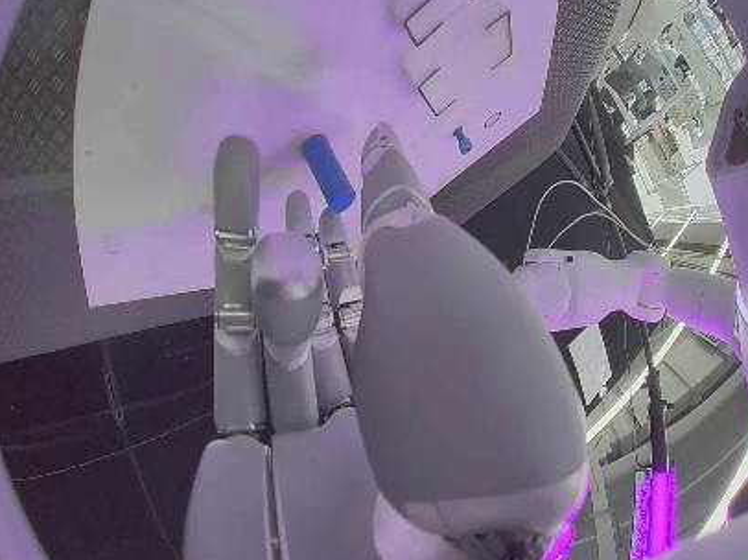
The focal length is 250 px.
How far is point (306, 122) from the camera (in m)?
0.131
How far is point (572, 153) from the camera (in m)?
0.668
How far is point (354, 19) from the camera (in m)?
0.094
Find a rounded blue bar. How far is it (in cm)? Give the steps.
Pixel: (317, 153)
Opposite edges: (310, 137), (345, 208)
Size in the image = sqrt((345 - 310)^2 + (208 - 137)^2) = 79 px
True size ≈ 4.3 cm
Depth = focal length * true size / size in the image = 250 * 4.3 / 79 = 13.6 cm
